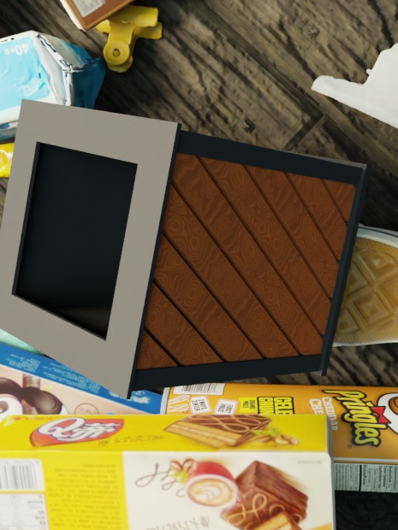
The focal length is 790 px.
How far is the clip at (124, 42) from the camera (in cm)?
58.8
